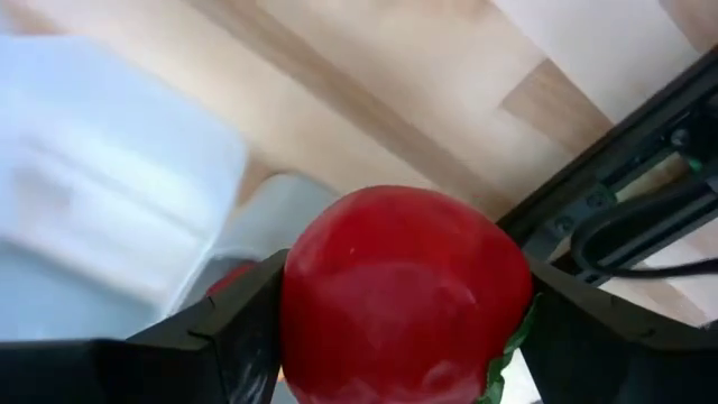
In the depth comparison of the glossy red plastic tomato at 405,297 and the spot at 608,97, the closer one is the glossy red plastic tomato at 405,297.
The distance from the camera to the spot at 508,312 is 8cm.
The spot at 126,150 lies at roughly 22cm from the camera.
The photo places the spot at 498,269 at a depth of 8cm.
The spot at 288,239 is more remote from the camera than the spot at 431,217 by 18cm.
